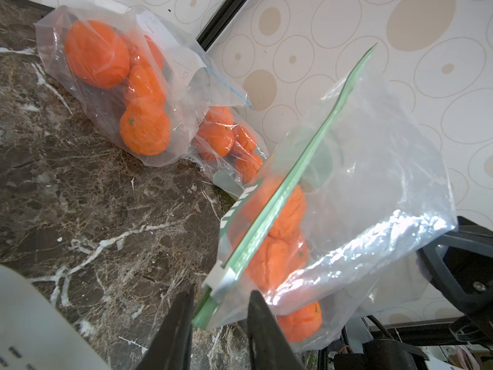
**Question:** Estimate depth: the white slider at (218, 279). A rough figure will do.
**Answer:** 91 mm

